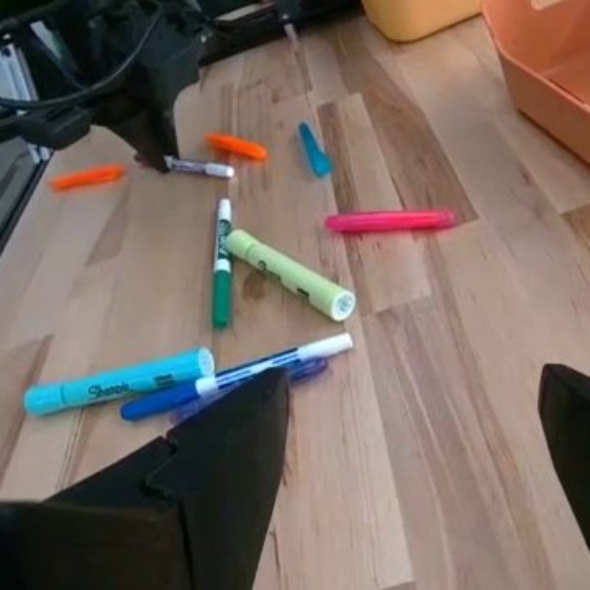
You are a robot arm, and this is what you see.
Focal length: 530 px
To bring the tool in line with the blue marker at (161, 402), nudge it left.
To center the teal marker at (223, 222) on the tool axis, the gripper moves 122 mm to the left and 33 mm down.
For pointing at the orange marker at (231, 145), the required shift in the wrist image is up.
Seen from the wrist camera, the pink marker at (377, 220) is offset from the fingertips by 7 mm to the left.
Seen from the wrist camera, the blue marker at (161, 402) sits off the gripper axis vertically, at 105 mm down.
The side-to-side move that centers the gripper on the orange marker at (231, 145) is 139 mm to the left.
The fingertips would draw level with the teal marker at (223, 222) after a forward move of 299 mm.
